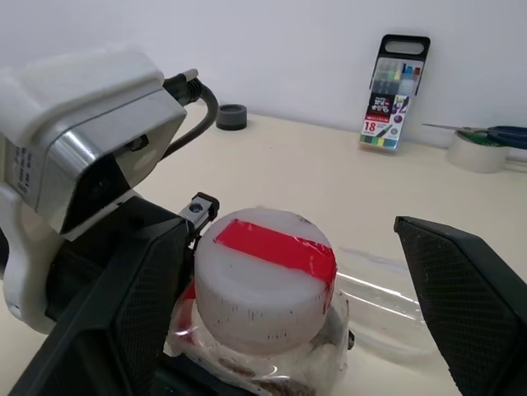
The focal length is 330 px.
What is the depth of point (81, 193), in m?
0.08
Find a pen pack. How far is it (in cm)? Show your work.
Pixel: (401, 57)
Edges: (378, 148), (407, 35)
Apparent size = √((407 - 378)² + (148 - 35)²) = 117 px
Physical size ≈ 20.3 cm
Depth = focal length × physical size / apparent size = 330 × 20.3 / 117 = 57.3 cm
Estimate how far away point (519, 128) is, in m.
0.52
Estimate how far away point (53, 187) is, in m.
0.08
